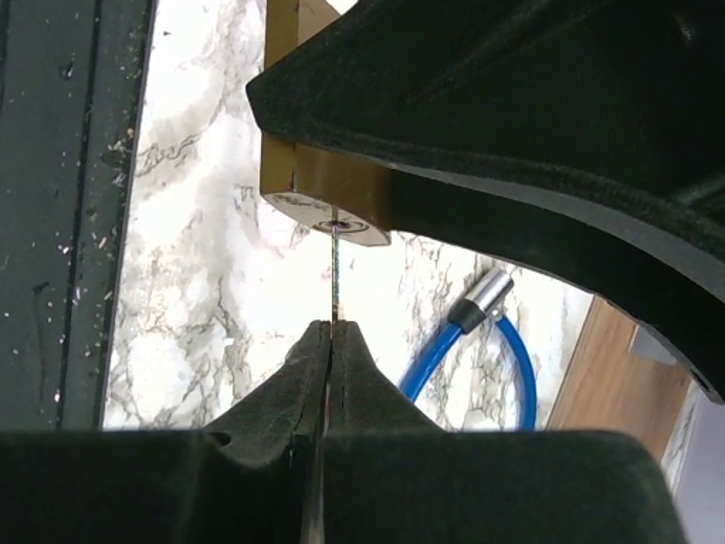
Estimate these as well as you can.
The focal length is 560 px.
Question: I'd like the distance from the camera to point [244, 195]. In m, please. Leave out the unit.
Answer: 0.357

Question: Depth estimate for point [98, 54], please. In m, please. Leave out the unit.
Answer: 0.301

Question: What's the depth of point [334, 56] in this frame in m? Leave out the unit.
Answer: 0.109

Question: Point [205, 236] closer than point [566, 10]? (yes/no)
Answer: No

